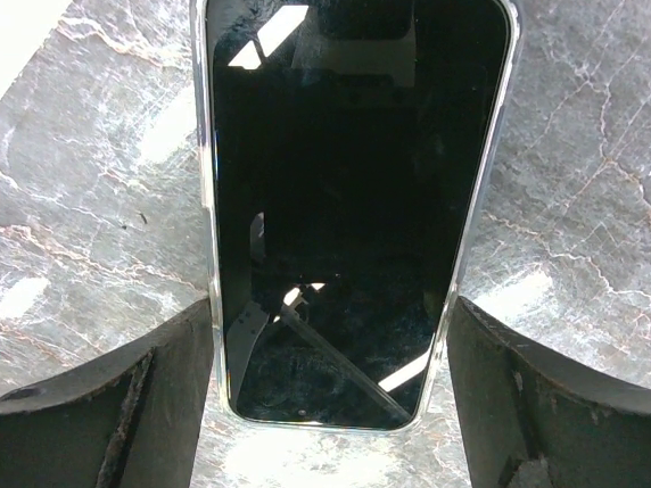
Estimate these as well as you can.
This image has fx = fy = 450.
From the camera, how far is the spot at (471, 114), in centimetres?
Around 11 centimetres.
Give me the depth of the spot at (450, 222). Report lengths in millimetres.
124 millimetres.
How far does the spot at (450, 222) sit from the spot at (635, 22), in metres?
Looks like 0.06 metres.
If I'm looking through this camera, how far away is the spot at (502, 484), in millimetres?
The depth is 94 millimetres.
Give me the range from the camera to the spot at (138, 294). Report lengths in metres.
Around 0.15 metres.
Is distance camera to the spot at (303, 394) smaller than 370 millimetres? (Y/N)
Y.
